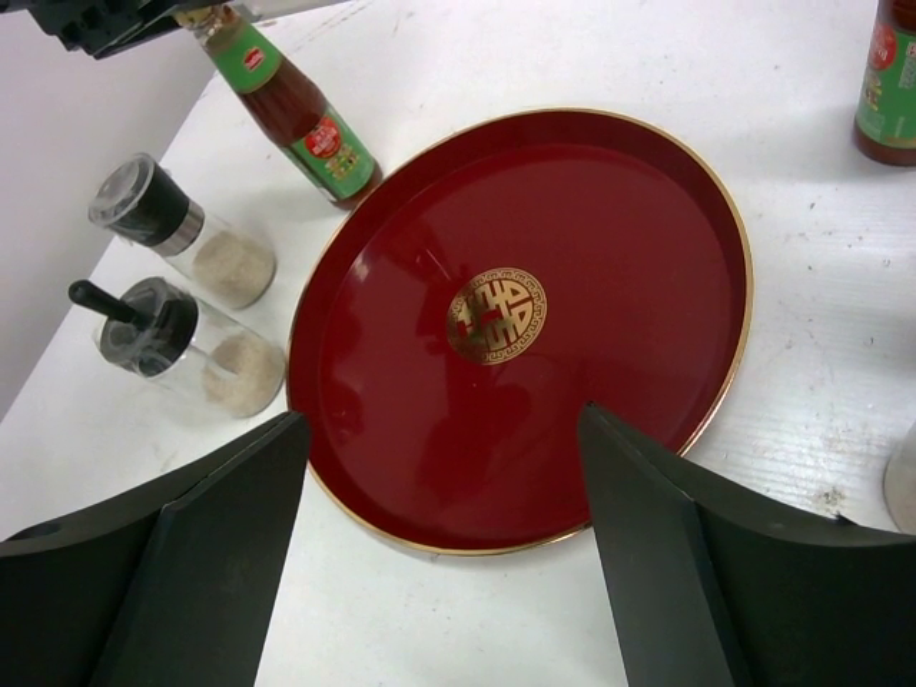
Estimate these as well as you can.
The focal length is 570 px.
The distance from the fingertips to the gold emblem near column 497, row 315 is 9 inches.
The left/right displacement of the jar near column 138, row 203 relative to the tool tip is 8 inches left.
The forward offset of the red tray near column 551, row 264 from the gripper's fingertips along the gripper's axis is 8 inches.
The red tray near column 551, row 264 is positioned to the gripper's right.
Along the gripper's pointing direction, the jar near column 138, row 203 lies ahead of the fingertips by 9 inches.
